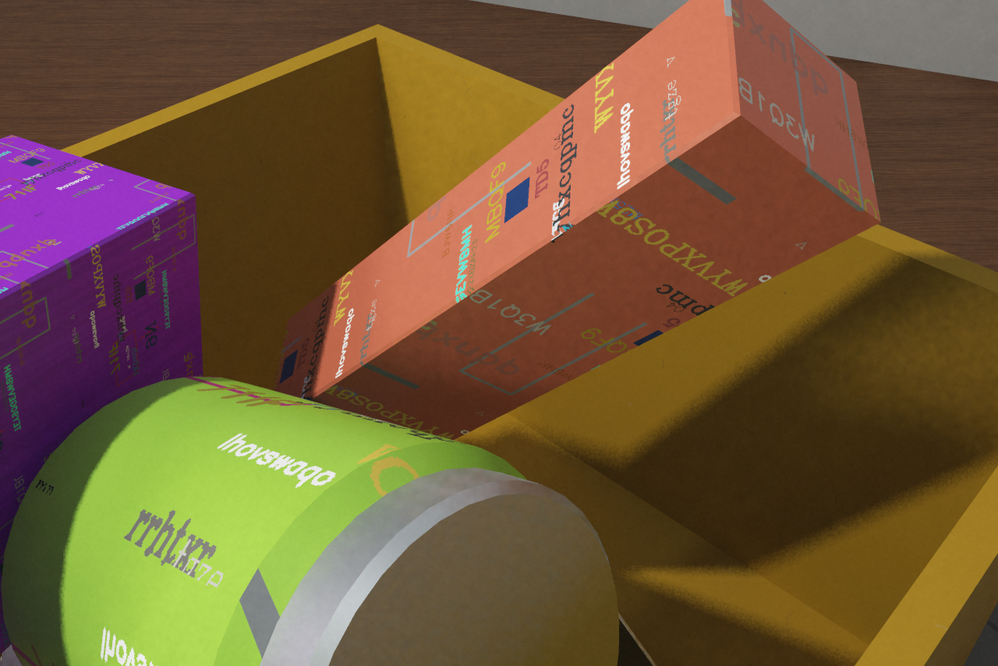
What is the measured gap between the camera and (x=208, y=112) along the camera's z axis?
1.188ft

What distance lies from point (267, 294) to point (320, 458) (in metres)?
0.25

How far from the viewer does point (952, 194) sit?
7.242 ft

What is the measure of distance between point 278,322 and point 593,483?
15.7cm

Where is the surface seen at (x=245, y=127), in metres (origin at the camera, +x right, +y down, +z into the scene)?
(-0.097, -0.078, 0.377)

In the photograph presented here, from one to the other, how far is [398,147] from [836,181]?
27.2cm

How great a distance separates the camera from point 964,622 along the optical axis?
228 millimetres

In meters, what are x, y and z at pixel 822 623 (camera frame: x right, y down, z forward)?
(0.126, 0.113, 0.385)

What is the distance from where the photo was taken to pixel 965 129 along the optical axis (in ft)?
8.01

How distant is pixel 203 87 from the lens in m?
2.62

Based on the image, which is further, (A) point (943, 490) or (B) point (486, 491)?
(A) point (943, 490)

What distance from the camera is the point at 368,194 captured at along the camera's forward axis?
444mm

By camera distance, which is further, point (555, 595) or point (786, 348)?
point (786, 348)

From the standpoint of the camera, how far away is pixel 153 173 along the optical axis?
35.6 cm

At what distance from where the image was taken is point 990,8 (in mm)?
2540

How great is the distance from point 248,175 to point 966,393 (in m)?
0.27

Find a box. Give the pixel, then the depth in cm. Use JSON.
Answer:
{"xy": [599, 227], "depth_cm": 20.2}

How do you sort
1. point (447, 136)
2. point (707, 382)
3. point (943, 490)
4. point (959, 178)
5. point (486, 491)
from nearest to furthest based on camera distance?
point (486, 491) < point (943, 490) < point (707, 382) < point (447, 136) < point (959, 178)
